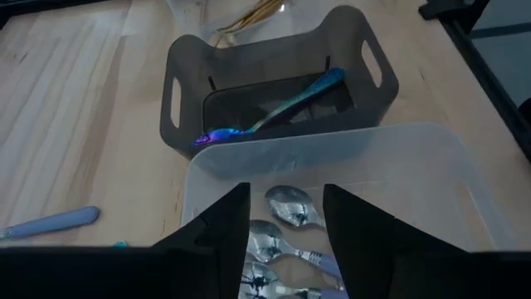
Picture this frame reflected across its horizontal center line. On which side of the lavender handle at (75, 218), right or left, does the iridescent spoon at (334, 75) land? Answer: Right.
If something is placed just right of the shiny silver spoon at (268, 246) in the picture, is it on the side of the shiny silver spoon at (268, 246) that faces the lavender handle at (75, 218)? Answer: No.
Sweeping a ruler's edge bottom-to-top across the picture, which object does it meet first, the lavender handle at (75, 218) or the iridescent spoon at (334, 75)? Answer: The lavender handle.
